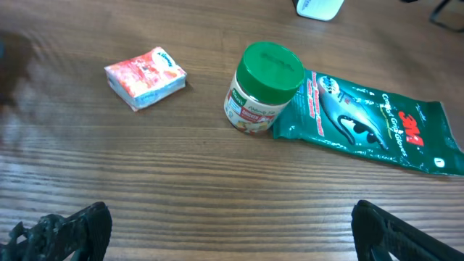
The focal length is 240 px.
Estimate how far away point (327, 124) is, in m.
0.307
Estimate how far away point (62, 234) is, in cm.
6.8
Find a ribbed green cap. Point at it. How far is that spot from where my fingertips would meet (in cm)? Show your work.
Where the fingertips would meet: at (230, 214), depth ~ 9.5 cm
Ribbed green cap: at (270, 69), depth ~ 22.6 cm
Forward = object depth - fingertip depth = 22.6 - 9.5 = 13.1 cm
Right of the fingertips ~ 3.7 cm
Down from the fingertips ~ -9.2 cm
Total distance = sqrt(forward**2 + right**2 + down**2) = sqrt(13.1**2 + 3.7**2 + (-9.2)**2) = 16.4 cm
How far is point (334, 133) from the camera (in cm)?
30.2
